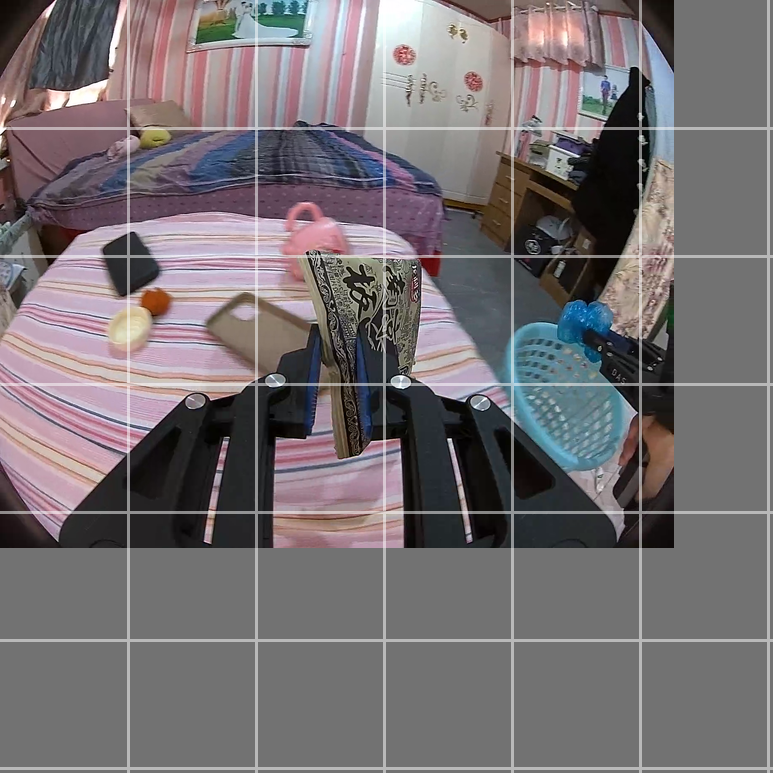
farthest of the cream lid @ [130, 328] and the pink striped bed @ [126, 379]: cream lid
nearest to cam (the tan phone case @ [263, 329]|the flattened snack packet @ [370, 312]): flattened snack packet
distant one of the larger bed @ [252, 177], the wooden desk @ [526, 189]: wooden desk
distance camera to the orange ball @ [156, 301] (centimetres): 25.4
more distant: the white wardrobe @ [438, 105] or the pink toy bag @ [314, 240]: white wardrobe
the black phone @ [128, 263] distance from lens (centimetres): 30.5
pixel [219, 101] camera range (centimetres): 214.0
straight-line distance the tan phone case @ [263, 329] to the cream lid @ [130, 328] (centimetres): 16.5
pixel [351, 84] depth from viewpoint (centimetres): 226.6
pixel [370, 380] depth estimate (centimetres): 7.8
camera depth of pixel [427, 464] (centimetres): 4.3
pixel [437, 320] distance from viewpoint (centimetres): 30.1
